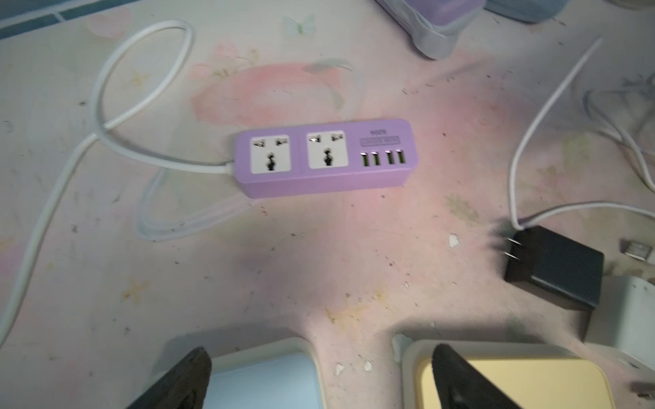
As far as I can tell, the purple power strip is 19.5 cm from the camera.
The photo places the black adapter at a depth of 17.7 cm.
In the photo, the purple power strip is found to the right of the gripper.
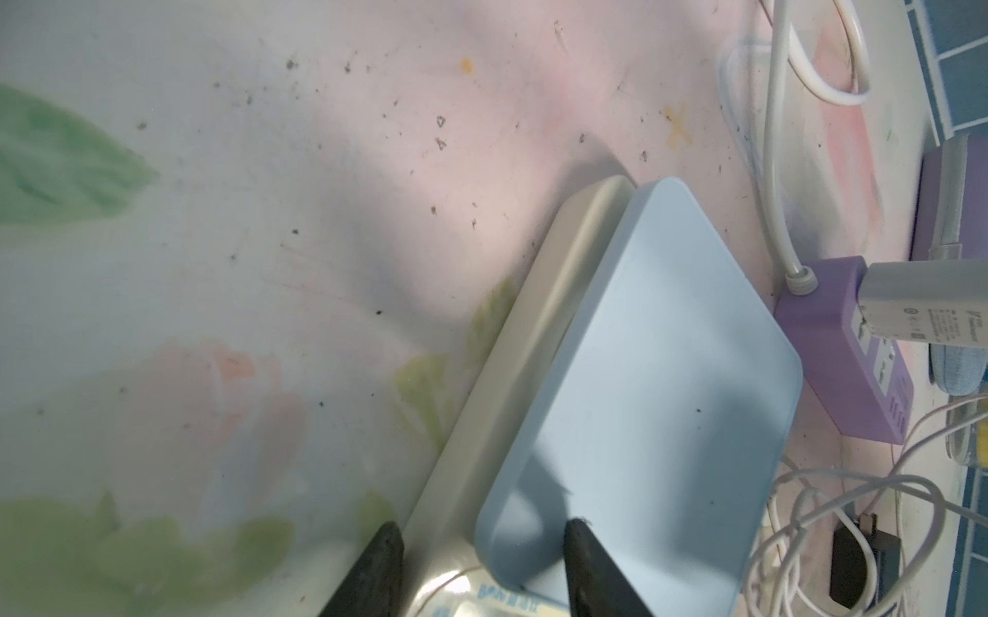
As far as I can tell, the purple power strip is 21.0 cm from the camera.
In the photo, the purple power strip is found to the right of the gripper.
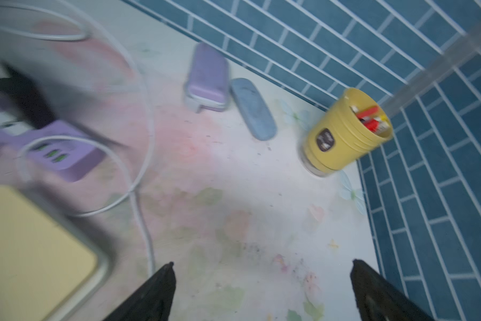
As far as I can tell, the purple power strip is 22.4 cm from the camera.
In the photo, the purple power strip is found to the left of the gripper.
